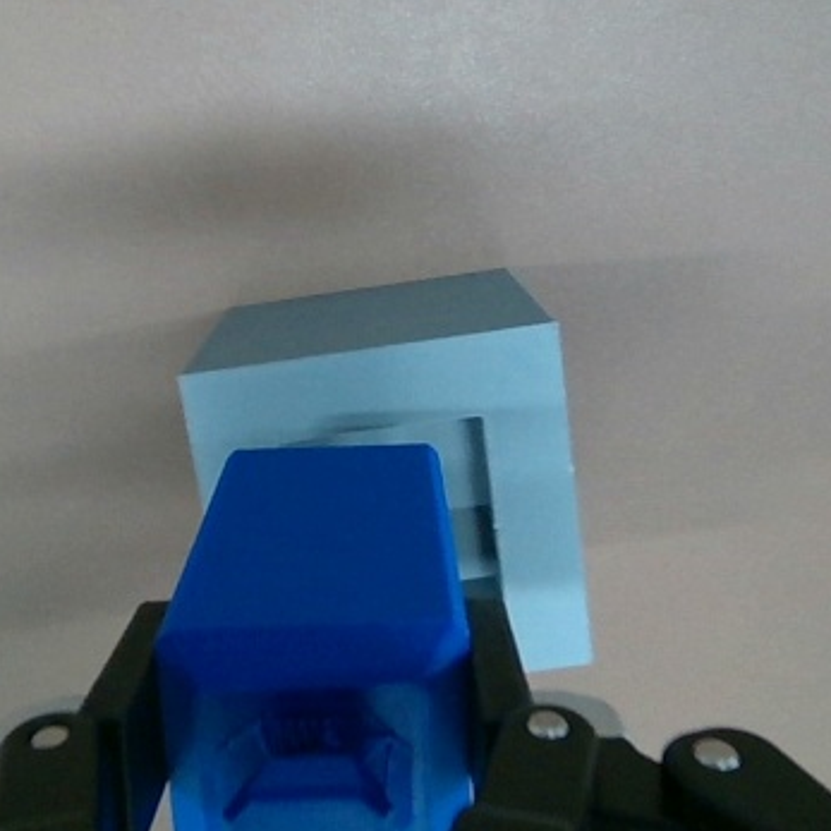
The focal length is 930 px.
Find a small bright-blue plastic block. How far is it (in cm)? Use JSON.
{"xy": [314, 640], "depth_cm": 12.2}
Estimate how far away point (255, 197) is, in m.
0.28
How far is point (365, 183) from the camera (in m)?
0.28
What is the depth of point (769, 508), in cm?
30.1
